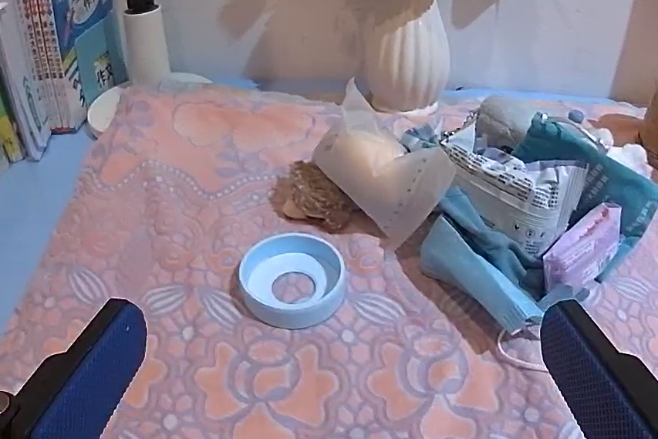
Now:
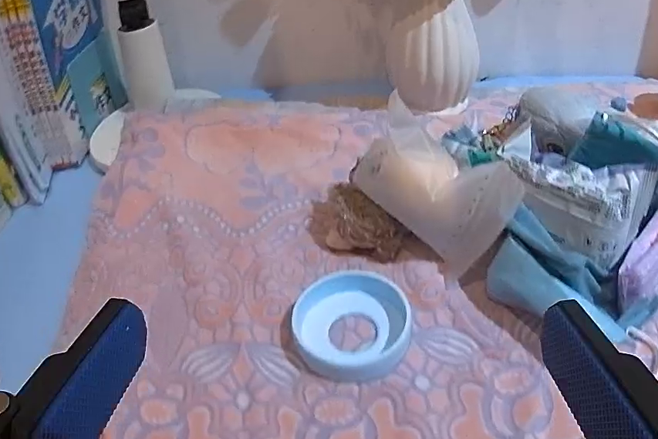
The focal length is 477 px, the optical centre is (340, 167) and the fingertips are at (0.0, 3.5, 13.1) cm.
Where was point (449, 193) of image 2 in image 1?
[390, 171]
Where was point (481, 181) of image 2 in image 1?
[420, 163]
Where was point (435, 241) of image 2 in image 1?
[379, 218]
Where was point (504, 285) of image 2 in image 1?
[434, 259]
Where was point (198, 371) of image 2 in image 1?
[154, 304]
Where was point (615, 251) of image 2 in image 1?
[543, 240]
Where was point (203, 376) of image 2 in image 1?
[157, 309]
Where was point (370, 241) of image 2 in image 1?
[320, 211]
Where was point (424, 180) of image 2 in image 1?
[368, 157]
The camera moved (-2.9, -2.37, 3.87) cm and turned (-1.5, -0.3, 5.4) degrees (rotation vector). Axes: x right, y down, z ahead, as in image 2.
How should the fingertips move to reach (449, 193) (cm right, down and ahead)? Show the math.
In image 1: (390, 171)
Lens distortion: small
Corrected for the turn = (390, 171) rotated by (1.5, 0.3, -5.4) degrees = (392, 154)
Shift in x = 392 - 449 = -57 px
Pixels from centre = 392 - 340 = 52 px
Depth = (focal length * move right - pixels from centre * move ahead) / shift = (477 * (-2.9) - 52 * 3.87) / (-57) = (-1383.3 - 201.24) / (-57) = -1584.54 / (-57) = 27.8 cm
Right of the camera ~ 6.5 cm
Down from the camera ~ 1.6 cm
From the fingertips = (right, down, depth) - fingertips = (6.5, 1.6, 27.8) - (0.0, 3.5, 13.1) = (6.5, -1.9, 14.7) cm
Is that point where the fingertips would close? no
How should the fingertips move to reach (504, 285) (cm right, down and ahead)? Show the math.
In image 1: (434, 259)
Lens distortion: too large to triangulate
Estimated depth ~ 26.2 cm
Right of the camera ~ 9.6 cm
Down from the camera ~ 6.9 cm
From the fingertips = (right, down, depth) - fingertips = (9.6, 6.9, 26.2) - (0.0, 3.5, 13.1) = (9.6, 3.4, 13.1) cm
Is that point where the fingertips would close? no
